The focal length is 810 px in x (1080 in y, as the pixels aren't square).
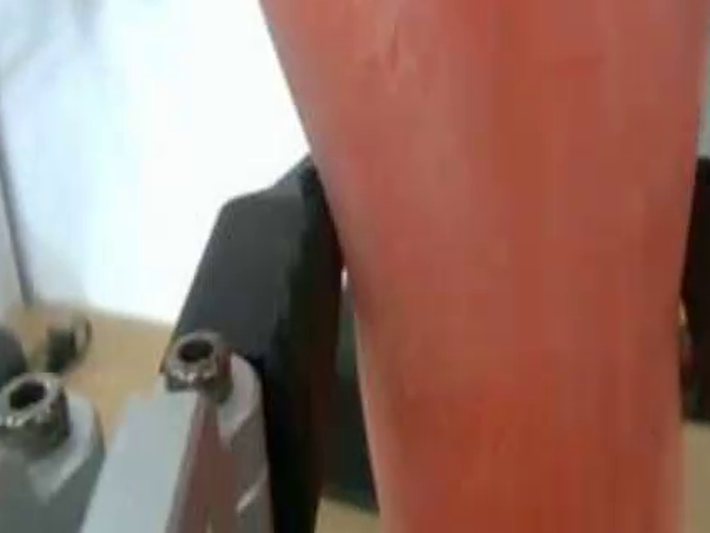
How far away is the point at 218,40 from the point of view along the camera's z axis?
74.8 centimetres

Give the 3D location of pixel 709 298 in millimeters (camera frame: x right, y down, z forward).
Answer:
(51, 3, 113)

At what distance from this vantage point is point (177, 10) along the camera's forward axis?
0.764 metres

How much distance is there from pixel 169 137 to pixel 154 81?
0.142 ft

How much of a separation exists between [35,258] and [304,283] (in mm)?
929

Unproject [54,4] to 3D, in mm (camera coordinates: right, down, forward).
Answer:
(-302, -200, 843)

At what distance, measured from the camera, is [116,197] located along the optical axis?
869 millimetres

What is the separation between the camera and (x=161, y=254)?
85.6 centimetres

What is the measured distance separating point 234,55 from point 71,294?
336 mm

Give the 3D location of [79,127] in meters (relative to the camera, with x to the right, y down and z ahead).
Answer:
(-0.285, -0.110, 0.871)

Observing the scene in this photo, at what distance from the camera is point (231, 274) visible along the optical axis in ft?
0.340

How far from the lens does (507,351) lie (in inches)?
3.99

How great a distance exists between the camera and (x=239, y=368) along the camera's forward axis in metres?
0.091

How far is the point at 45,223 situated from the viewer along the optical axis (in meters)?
0.938

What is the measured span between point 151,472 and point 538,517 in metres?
0.059

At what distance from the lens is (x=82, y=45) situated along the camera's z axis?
2.750 ft
